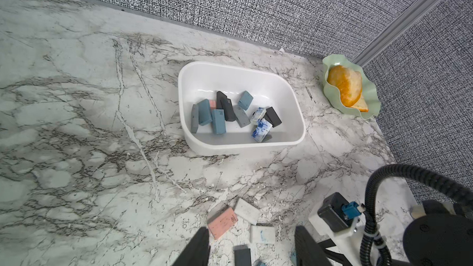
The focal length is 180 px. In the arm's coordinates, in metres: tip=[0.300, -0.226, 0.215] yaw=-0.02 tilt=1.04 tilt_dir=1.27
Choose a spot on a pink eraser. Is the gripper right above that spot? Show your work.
Pink eraser: pixel (223, 222)
Spot straight below the gripper: (190, 237)
Gap right in the picture ~ 0.046 m
Gap up in the picture ~ 0.019 m
Picture right, in the arm's axes = (cos(yaw), sin(yaw)) = (cos(-0.02), sin(-0.02)) = (1.000, -0.020)
Picture up, in the arm's axes = (-sin(yaw), cos(yaw)) = (0.020, 1.000)
Move = gap right * picture right + gap up * picture up = 0.046 * (1.000, -0.020) + 0.019 * (0.020, 1.000) = (0.046, 0.018) m
Goal = tip + move = (0.300, -0.226) + (0.046, 0.018) = (0.346, -0.208) m
Length of the move = sqrt(0.046**2 + 0.018**2) = 0.049 m
Lined up (within 0.02 m)? 0.049 >= 0.02, so no
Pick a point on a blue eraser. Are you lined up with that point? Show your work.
Blue eraser: pixel (204, 106)
Spot straight below the gripper: (190, 237)
Gap right in the picture ~ -0.009 m (as if seen from straight overhead; perspective puts the point's pixel right of the landing spot)
Gap up in the picture ~ 0.202 m
Picture right, in the arm's axes = (cos(yaw), sin(yaw)) = (cos(-0.02), sin(-0.02)) = (1.000, -0.020)
Picture up, in the arm's axes = (-sin(yaw), cos(yaw)) = (0.020, 1.000)
Move = gap right * picture right + gap up * picture up = -0.009 * (1.000, -0.020) + 0.202 * (0.020, 1.000) = (-0.005, 0.202) m
Goal = tip + move = (0.300, -0.226) + (-0.005, 0.202) = (0.295, -0.024) m
Length of the move = sqrt((-0.005)**2 + 0.202**2) = 0.202 m
Lined up (within 0.02 m)? 0.202 >= 0.02, so no
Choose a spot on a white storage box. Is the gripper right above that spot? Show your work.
White storage box: pixel (204, 77)
Spot straight below the gripper: (190, 237)
Gap right in the picture ~ -0.019 m (as if seen from straight overhead; perspective puts the point's pixel right of the landing spot)
Gap up in the picture ~ 0.253 m
Picture right, in the arm's axes = (cos(yaw), sin(yaw)) = (cos(-0.02), sin(-0.02)) = (1.000, -0.020)
Picture up, in the arm's axes = (-sin(yaw), cos(yaw)) = (0.020, 1.000)
Move = gap right * picture right + gap up * picture up = -0.019 * (1.000, -0.020) + 0.253 * (0.020, 1.000) = (-0.014, 0.253) m
Goal = tip + move = (0.300, -0.226) + (-0.014, 0.253) = (0.286, 0.027) m
Length of the move = sqrt((-0.014)**2 + 0.253**2) = 0.253 m
Lined up (within 0.02 m)? 0.253 >= 0.02, so no
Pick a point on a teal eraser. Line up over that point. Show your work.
Teal eraser: pixel (218, 113)
Spot straight below the gripper: (190, 237)
Gap right in the picture ~ 0.016 m
Gap up in the picture ~ 0.189 m
Picture right, in the arm's axes = (cos(yaw), sin(yaw)) = (cos(-0.02), sin(-0.02)) = (1.000, -0.020)
Picture up, in the arm's axes = (-sin(yaw), cos(yaw)) = (0.020, 1.000)
Move = gap right * picture right + gap up * picture up = 0.016 * (1.000, -0.020) + 0.189 * (0.020, 1.000) = (0.020, 0.189) m
Goal = tip + move = (0.300, -0.226) + (0.020, 0.189) = (0.320, -0.037) m
Length of the move = sqrt(0.020**2 + 0.189**2) = 0.190 m
Already lined up (within 0.02 m)? 0.190 >= 0.02, so no
